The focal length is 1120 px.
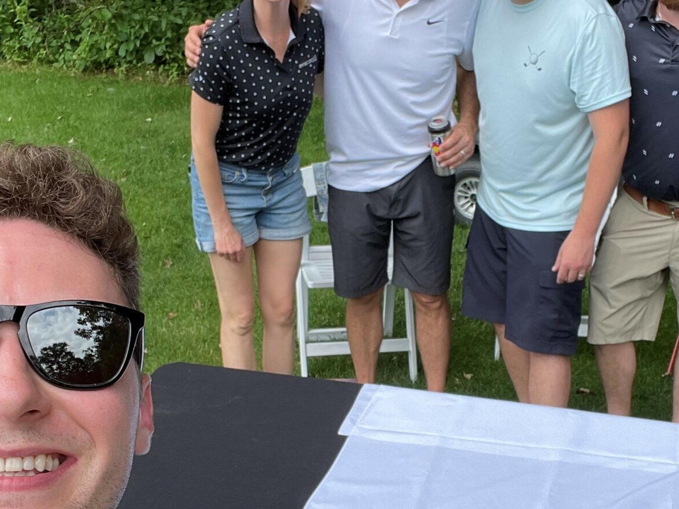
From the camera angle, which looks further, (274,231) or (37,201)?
(274,231)

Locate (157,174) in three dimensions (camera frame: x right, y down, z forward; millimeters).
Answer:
(-1314, -572, 8292)

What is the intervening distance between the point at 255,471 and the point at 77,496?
4.66 feet

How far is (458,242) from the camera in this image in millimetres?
6813

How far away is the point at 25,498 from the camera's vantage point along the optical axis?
1050mm

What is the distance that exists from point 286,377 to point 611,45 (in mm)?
1585

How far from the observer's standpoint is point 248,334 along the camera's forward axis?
4370mm

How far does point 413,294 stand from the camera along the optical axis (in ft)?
15.0

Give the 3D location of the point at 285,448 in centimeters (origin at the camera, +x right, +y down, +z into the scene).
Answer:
(-13, 45, 257)

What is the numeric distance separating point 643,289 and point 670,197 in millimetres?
394

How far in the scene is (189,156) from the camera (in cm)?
887

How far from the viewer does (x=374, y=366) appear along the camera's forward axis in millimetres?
4683

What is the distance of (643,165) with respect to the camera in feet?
12.5

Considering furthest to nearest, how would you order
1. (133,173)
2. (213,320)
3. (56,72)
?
(56,72) > (133,173) > (213,320)

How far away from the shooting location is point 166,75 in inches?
465

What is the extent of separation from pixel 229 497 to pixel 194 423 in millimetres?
362

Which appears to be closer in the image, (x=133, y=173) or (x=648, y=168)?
(x=648, y=168)

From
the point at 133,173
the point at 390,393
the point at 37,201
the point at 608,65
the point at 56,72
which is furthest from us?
the point at 56,72

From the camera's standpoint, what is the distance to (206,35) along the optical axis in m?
3.94

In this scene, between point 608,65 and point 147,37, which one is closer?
point 608,65

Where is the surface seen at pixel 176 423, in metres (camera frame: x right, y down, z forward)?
(-0.39, 0.41, 2.69)

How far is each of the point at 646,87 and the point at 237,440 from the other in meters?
1.94

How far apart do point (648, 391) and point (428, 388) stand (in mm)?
1077
